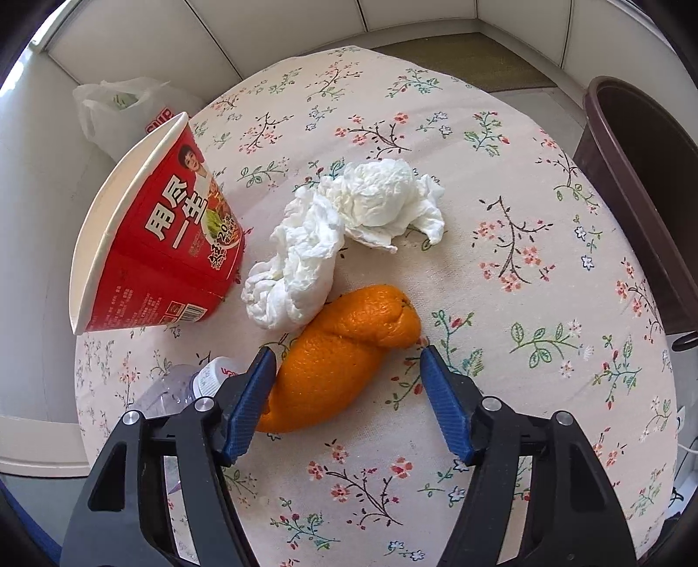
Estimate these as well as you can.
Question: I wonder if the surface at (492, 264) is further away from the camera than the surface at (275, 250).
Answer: No

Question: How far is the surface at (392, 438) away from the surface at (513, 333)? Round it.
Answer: Approximately 8 centimeters

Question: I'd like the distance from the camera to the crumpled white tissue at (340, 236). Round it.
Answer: Approximately 11 centimeters

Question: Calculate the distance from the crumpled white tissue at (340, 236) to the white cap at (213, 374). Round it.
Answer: Approximately 8 centimeters

